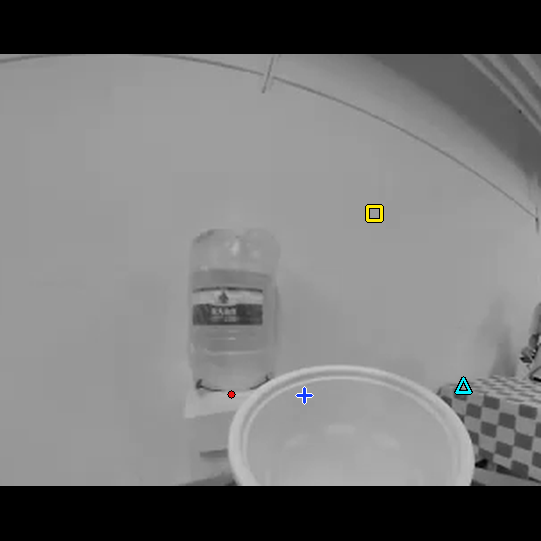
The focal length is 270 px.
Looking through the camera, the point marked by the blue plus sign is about 83mm away.
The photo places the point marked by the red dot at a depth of 711mm.
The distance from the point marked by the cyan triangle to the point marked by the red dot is 1143mm.
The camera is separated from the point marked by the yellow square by 1161mm.
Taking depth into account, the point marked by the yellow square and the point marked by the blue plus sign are 1202mm apart.
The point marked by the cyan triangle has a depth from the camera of 1032mm.
